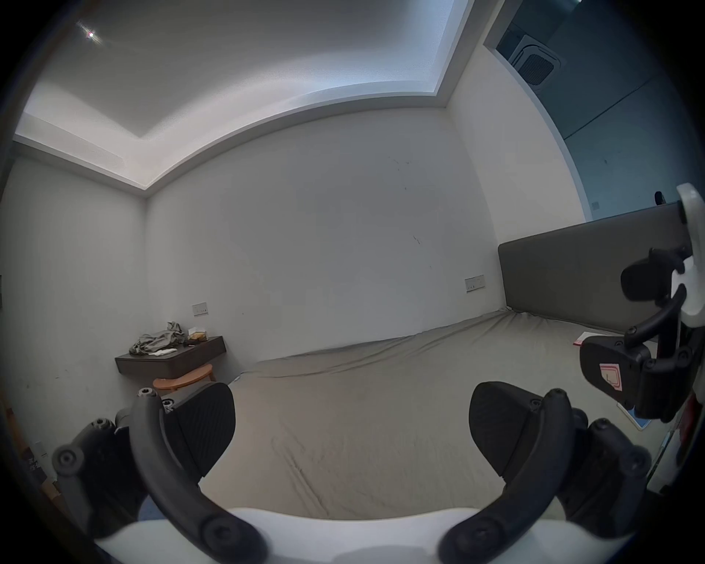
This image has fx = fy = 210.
How much is the distance from the point at column 513, row 177 to the point at column 509, row 308?
a. 2.0 meters b. 0.5 meters c. 1.0 meters d. 4.0 meters
=> c
How far does the camera sit from the point at column 510, row 301?
a. 0.6 meters b. 1.3 meters
=> b
Distance of the point at column 513, row 177 from the lens?
a. 2.0 meters b. 2.9 meters c. 1.0 meters d. 1.4 meters
=> c
Guess how far the point at column 266, row 190 is from the lens.
a. 1.4 meters b. 0.9 meters
=> a
Measure the point at column 266, row 190 to the point at column 288, row 284, straight line.
a. 0.5 meters b. 0.8 meters c. 0.3 meters d. 1.2 meters
=> b
